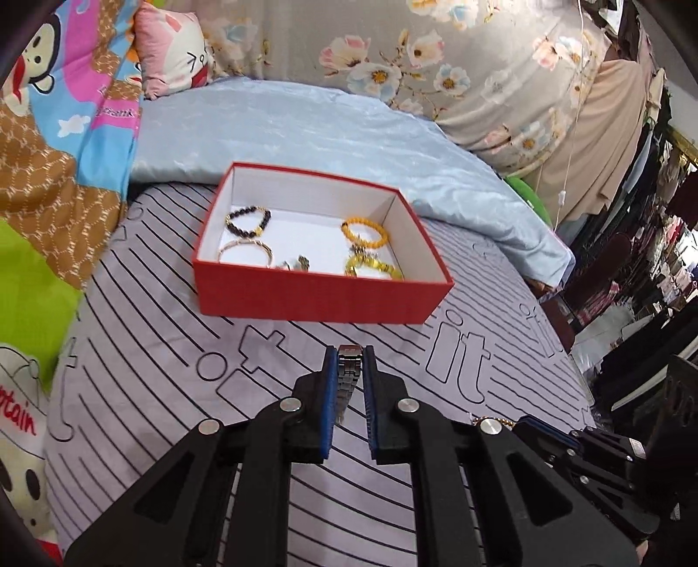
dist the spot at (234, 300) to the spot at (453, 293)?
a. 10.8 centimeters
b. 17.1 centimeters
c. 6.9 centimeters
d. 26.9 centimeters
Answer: d
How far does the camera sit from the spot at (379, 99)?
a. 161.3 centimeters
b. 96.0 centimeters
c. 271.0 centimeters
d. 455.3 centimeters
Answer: b
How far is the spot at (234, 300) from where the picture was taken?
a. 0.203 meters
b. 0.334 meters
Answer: a
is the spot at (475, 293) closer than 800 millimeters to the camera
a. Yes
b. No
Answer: a
